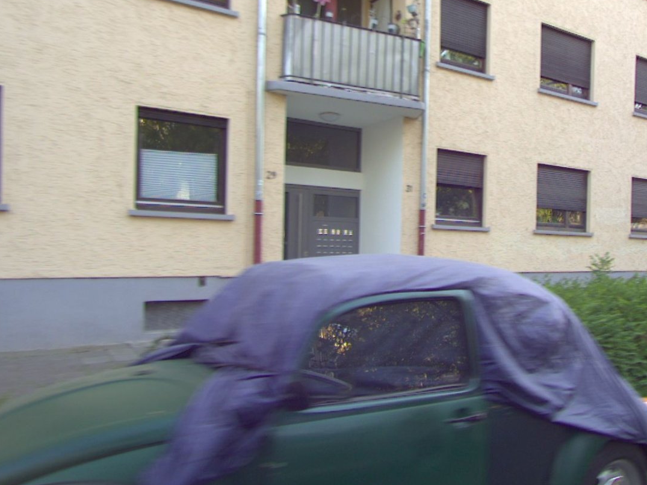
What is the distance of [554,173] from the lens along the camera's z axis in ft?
39.0

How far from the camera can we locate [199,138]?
1119cm

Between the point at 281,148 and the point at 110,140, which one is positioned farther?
the point at 281,148

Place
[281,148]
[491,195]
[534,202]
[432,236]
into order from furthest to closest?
[534,202], [491,195], [432,236], [281,148]

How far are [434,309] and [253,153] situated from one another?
21.2 feet

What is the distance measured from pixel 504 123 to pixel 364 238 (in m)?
3.47

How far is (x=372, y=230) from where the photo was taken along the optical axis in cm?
1063

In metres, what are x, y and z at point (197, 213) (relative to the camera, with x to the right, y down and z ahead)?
(-1.67, -0.37, 8.31)

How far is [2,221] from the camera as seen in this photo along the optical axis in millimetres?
7349

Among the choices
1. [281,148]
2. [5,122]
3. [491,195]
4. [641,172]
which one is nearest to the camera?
[5,122]

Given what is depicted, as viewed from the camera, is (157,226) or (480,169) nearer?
(157,226)

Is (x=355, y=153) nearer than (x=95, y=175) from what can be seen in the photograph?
No

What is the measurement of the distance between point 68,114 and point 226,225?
234cm

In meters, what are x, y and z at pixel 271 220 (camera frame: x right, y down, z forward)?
(-0.74, -0.31, 8.88)

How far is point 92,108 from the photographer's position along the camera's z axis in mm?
7742

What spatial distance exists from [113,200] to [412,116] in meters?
4.96

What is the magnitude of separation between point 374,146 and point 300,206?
1677 millimetres

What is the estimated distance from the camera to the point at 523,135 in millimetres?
11349

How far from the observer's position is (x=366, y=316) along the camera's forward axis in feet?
7.79

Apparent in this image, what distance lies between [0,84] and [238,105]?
2.80 meters

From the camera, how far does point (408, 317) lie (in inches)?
96.4

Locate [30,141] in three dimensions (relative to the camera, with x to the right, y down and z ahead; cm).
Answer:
(-339, -114, 746)

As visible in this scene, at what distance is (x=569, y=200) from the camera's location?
1218 centimetres
